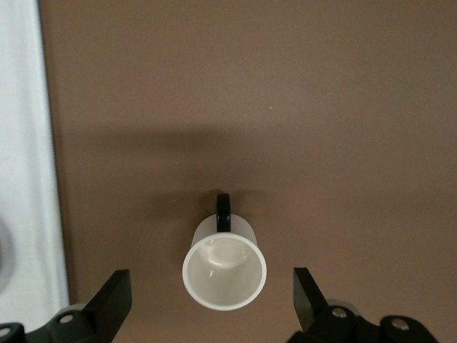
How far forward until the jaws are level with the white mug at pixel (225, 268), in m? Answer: 0.226m
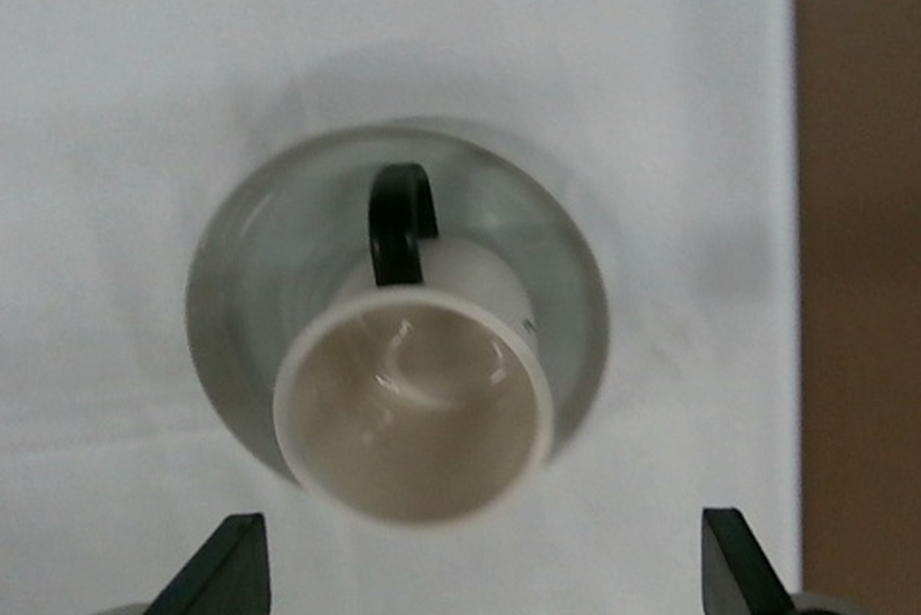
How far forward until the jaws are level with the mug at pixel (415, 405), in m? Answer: 0.168m
